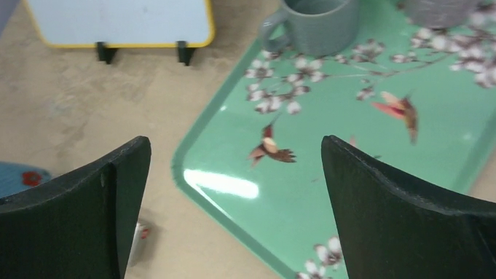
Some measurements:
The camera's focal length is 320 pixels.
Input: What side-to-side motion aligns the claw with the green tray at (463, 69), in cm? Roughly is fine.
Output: right: 27 cm
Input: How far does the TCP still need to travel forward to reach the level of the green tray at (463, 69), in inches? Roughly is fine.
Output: 7 in
